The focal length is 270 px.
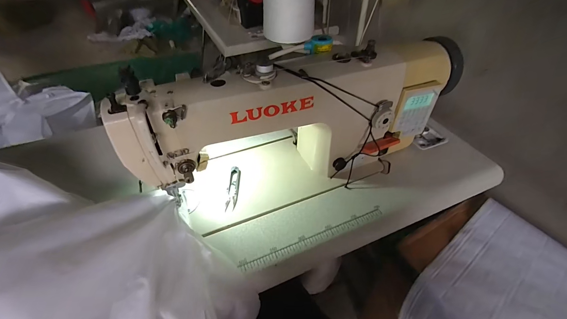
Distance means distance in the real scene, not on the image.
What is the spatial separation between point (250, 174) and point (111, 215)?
0.25 meters

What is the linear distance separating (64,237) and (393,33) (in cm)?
110.8

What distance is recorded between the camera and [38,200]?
459mm

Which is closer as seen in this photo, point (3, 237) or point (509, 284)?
point (3, 237)

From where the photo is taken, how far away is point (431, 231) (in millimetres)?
687

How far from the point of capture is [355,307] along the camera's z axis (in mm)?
1032

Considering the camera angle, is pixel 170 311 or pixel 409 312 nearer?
pixel 170 311

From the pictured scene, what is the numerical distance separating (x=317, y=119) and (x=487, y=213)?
23.46 inches

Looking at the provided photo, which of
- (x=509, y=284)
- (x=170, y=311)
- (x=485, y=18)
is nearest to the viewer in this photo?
(x=170, y=311)

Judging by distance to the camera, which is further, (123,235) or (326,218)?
(326,218)

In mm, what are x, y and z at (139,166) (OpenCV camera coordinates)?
(-198, 9, 366)

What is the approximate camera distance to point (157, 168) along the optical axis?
0.38 m

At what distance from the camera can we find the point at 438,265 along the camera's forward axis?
62.5 centimetres

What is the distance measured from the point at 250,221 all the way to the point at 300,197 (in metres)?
0.10

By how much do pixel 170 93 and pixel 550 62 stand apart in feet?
2.98

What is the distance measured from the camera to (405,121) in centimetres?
51.2

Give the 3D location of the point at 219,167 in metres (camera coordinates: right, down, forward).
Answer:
(-0.133, 0.017, 0.551)

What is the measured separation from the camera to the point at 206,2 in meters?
1.64

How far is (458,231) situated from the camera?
0.69 metres

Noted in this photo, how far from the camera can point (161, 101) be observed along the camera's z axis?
0.34 meters

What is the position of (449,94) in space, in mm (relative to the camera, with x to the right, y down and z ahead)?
(547, -213, 877)

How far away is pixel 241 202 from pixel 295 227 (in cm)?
11.3

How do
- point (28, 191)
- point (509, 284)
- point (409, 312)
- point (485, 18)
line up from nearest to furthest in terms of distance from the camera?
1. point (28, 191)
2. point (509, 284)
3. point (409, 312)
4. point (485, 18)
